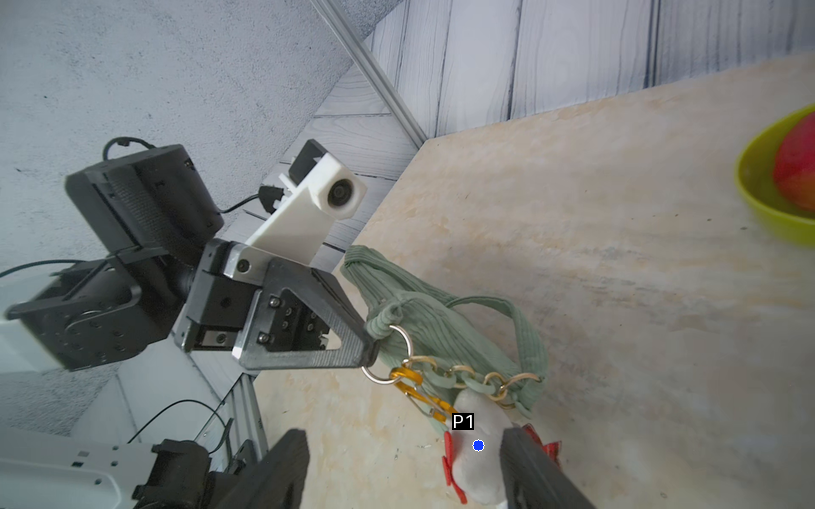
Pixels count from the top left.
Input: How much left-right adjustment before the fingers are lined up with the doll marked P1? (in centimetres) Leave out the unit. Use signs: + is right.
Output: 3.7
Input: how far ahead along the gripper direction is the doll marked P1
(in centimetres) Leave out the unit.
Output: 2.9
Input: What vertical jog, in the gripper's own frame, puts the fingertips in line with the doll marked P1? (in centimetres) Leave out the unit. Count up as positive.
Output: -4.9
